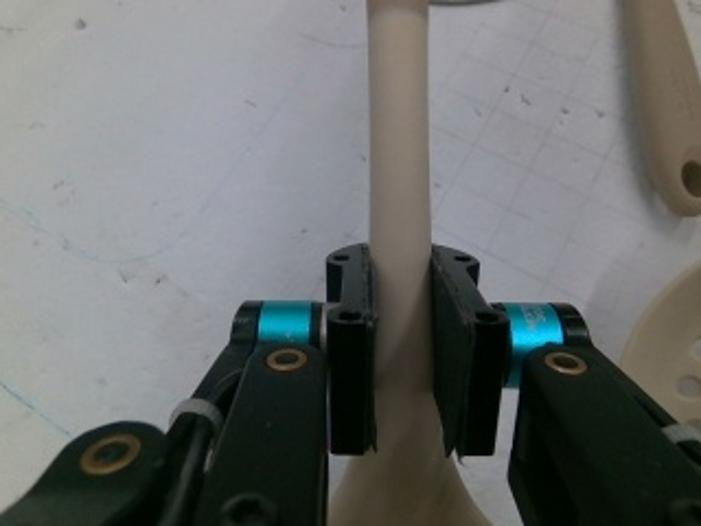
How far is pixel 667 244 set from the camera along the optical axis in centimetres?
17.3

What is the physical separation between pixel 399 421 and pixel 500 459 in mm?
77

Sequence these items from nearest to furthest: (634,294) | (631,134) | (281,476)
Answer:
(281,476)
(634,294)
(631,134)

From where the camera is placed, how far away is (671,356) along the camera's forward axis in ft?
0.461

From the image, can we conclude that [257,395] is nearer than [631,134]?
Yes

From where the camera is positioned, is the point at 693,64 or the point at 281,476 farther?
the point at 693,64

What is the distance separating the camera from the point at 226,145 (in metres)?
0.201

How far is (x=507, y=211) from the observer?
7.15 inches

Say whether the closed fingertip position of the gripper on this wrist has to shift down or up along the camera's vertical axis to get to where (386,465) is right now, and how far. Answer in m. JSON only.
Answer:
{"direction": "down", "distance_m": 0.030}

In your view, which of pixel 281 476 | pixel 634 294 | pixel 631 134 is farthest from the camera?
pixel 631 134

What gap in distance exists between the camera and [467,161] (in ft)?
0.623

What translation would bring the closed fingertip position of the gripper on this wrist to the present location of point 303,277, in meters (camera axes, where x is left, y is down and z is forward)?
(0.028, -0.002, 0.065)

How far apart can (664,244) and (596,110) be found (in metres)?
0.061

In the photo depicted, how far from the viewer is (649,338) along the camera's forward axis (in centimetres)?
13.8

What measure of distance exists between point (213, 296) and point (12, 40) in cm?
17.4

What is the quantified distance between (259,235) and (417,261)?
0.356ft

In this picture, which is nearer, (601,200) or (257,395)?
(257,395)

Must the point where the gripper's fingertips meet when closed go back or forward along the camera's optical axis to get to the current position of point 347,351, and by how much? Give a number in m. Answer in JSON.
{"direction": "back", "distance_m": 0.041}

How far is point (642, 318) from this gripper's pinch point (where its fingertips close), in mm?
78

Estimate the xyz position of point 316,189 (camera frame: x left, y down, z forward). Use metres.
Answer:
(0.014, -0.029, 0.191)

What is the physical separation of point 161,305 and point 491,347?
14.4 centimetres

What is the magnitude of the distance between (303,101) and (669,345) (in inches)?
6.40

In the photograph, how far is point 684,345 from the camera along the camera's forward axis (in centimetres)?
14.0

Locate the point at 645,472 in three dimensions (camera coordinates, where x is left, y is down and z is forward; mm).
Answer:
(-29, 20, 46)

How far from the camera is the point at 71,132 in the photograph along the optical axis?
0.686 ft

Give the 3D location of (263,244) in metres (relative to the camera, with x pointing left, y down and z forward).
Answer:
(0.033, -0.007, 0.184)

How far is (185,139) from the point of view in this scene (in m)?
0.204
